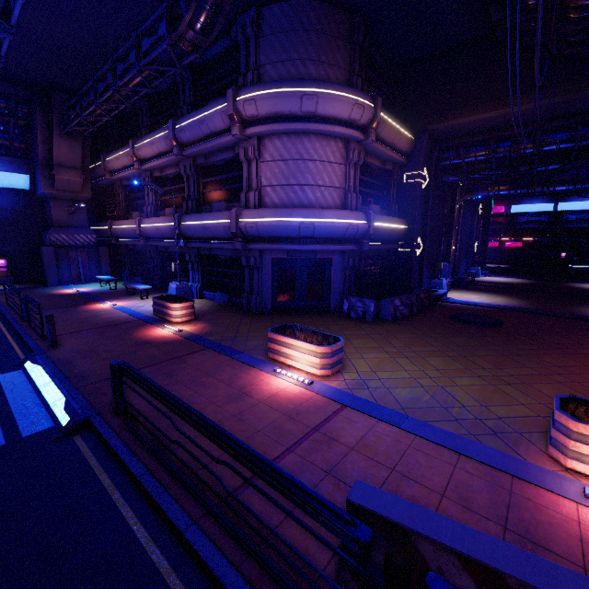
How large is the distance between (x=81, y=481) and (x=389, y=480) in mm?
4582

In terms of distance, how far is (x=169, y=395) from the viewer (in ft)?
13.4

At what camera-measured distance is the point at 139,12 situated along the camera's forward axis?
12.3 m

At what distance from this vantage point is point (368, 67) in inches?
547

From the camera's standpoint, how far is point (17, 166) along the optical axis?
20.8m

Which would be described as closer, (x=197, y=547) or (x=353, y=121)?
(x=197, y=547)

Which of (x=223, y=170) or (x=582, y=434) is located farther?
(x=223, y=170)

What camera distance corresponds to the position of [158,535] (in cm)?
364

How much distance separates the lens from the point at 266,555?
3236mm

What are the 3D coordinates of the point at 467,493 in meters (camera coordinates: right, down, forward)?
(2.38, 2.75, 4.06)

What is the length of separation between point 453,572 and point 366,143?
13983 mm

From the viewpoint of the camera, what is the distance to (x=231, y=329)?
11.4m

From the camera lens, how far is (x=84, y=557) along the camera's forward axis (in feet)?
11.1

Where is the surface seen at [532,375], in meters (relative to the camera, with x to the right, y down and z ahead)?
(6.19, 2.12, 7.66)

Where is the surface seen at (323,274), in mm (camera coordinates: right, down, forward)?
(1370, -935, 13922)

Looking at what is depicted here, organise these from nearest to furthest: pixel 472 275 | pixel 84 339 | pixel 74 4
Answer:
pixel 84 339 → pixel 74 4 → pixel 472 275

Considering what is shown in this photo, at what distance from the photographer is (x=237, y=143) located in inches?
525

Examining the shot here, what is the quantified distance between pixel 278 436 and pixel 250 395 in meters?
1.56

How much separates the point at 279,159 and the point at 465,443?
38.0 ft

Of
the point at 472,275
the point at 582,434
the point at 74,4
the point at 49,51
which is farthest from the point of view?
the point at 472,275

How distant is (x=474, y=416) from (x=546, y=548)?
265 cm

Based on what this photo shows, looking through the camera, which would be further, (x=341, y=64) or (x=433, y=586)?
(x=341, y=64)

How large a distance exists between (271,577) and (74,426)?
15.1 ft
